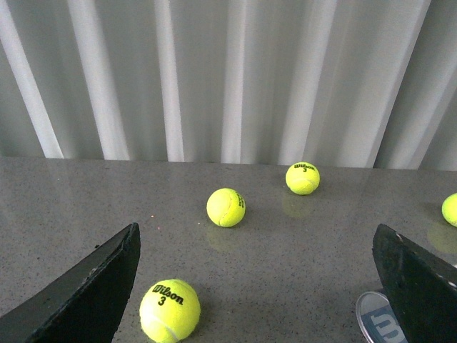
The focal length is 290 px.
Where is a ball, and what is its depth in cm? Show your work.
Position in the image: (170, 304)
Edge pixels: (139, 311), (200, 311)
Apparent span = 200 − 139 = 61 px
Physical span ≈ 6.8 cm
Distance = focal length × physical span / apparent span = 290 × 6.8 / 61 = 32.3 cm
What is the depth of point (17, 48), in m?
0.547
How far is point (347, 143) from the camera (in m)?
0.698
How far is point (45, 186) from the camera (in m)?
0.592
